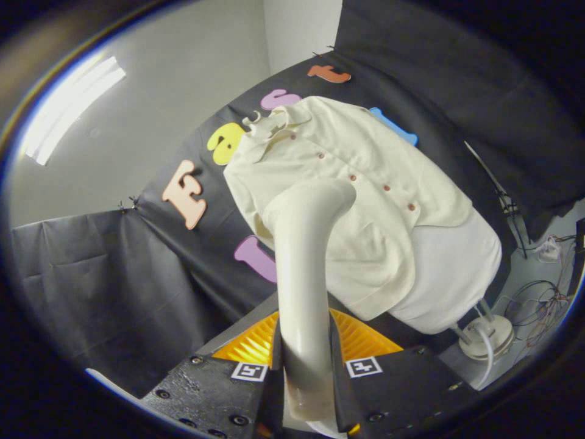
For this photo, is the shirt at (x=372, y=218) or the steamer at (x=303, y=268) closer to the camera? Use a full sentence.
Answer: Out of the shirt at (x=372, y=218) and the steamer at (x=303, y=268), closest to the camera is the steamer.
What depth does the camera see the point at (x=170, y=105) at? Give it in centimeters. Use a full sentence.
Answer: The depth of the point at (x=170, y=105) is 153.8 centimeters.
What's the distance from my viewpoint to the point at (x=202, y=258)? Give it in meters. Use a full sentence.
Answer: The point at (x=202, y=258) lies at roughly 0.821 meters from the camera.
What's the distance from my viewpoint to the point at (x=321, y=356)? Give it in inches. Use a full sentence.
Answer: The depth of the point at (x=321, y=356) is 3.4 inches.
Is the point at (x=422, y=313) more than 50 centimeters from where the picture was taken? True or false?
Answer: false
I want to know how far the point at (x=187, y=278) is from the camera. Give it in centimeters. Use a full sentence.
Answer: In camera coordinates, the point at (x=187, y=278) has a depth of 72.9 centimeters.
